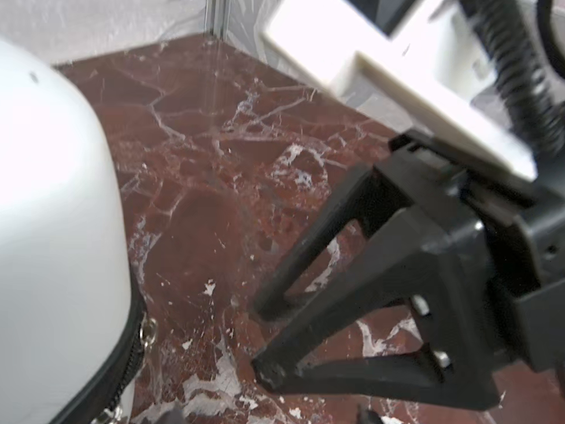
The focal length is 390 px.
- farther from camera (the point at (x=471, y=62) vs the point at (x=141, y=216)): the point at (x=141, y=216)
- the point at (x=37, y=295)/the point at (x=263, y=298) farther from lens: the point at (x=263, y=298)
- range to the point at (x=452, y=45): 12.6 cm
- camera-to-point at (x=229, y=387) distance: 26.5 cm
